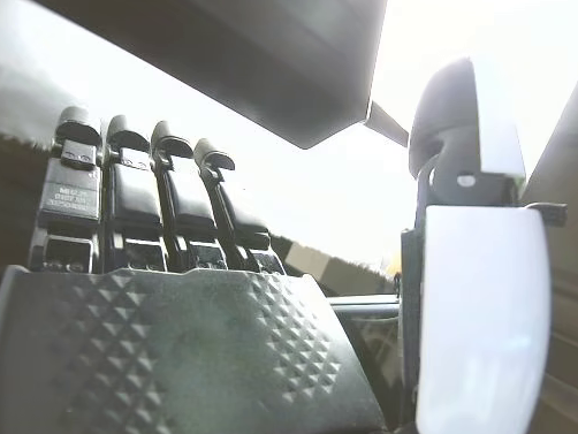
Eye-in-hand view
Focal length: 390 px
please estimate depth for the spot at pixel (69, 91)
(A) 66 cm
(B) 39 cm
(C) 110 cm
B
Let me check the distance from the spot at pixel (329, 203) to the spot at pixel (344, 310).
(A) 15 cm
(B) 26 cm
A
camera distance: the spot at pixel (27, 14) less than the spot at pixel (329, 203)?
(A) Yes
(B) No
A
